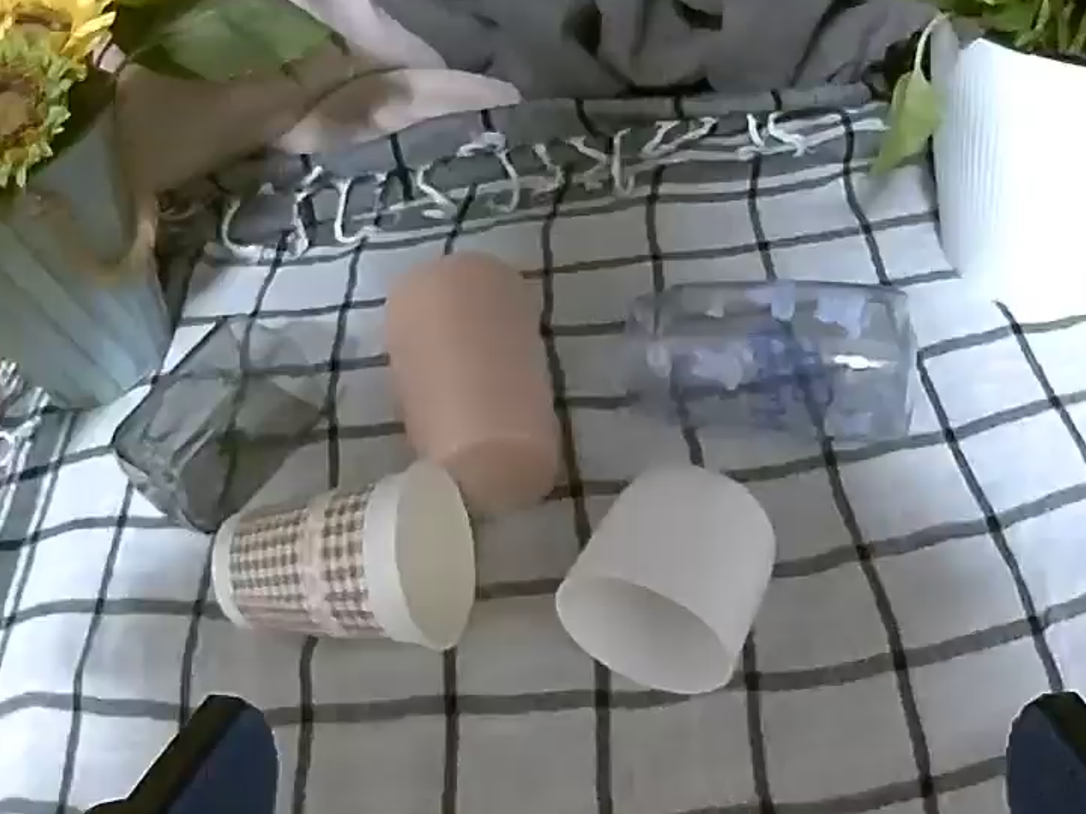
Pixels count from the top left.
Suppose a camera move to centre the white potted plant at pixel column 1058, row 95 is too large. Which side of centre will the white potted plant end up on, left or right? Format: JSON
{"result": "left"}
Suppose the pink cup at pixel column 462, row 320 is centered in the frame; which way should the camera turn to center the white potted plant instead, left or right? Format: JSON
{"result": "right"}
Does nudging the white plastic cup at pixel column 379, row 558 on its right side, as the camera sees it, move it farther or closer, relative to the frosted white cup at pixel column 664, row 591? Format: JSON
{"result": "farther"}
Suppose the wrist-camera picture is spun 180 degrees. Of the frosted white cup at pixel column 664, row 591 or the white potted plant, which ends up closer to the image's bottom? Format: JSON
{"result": "the white potted plant"}
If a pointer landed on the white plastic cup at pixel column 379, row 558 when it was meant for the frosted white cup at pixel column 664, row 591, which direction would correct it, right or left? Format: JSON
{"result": "right"}
